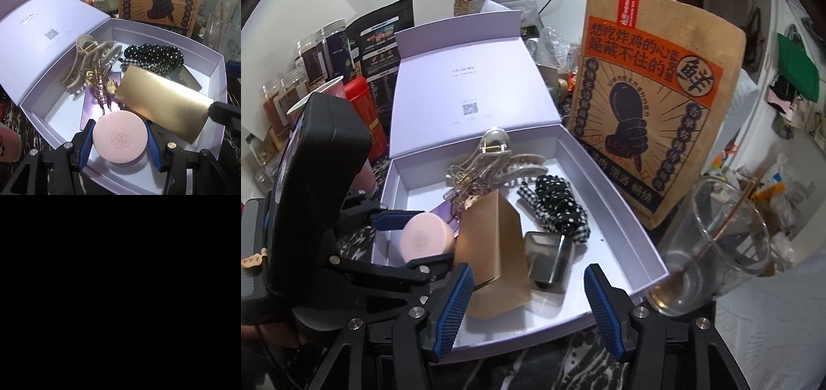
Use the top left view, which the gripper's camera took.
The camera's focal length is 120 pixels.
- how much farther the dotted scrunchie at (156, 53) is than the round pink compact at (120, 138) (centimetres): 5.8
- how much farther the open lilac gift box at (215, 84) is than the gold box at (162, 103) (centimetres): 4.0
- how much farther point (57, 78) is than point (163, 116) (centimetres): 5.4
